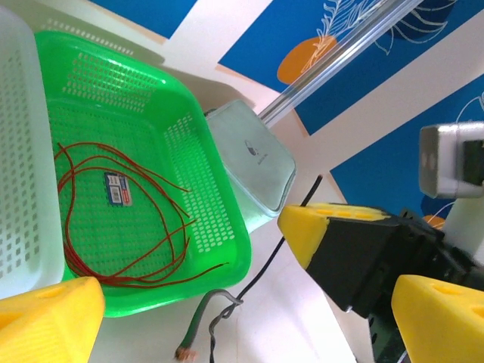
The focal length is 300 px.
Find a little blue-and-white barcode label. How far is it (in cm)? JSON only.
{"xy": [116, 181], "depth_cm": 44.1}
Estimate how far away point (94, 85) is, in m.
0.463
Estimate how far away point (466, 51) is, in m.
0.596
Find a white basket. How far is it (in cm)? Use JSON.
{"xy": [31, 234], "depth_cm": 25.7}
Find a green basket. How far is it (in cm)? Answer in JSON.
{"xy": [110, 98], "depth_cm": 49.3}
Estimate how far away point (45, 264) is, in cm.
23.7
